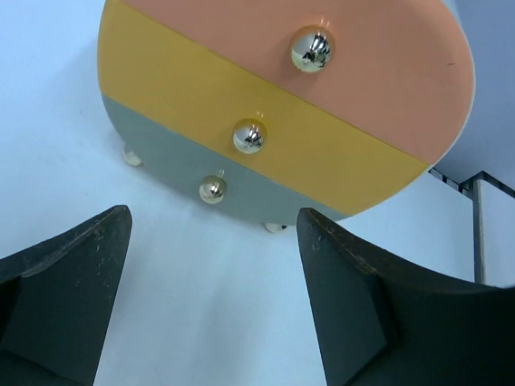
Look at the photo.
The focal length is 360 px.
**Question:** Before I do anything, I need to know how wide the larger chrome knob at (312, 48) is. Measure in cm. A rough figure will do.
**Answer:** Looks like 2 centimetres.

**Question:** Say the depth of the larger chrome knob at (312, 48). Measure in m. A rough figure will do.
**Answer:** The larger chrome knob at (312, 48) sits about 0.17 metres away.

